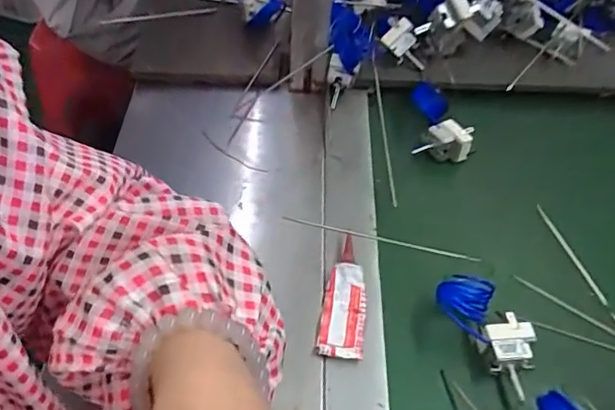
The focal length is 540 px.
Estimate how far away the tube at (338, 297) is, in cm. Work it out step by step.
Edges: (348, 235), (338, 358)
True span ≈ 10.2 cm
Span in pixels = √((348 - 338)² + (358 - 235)²) = 123 px
Depth = focal length · true span / span in pixels = 540 · 10.2 / 123 = 44.8 cm
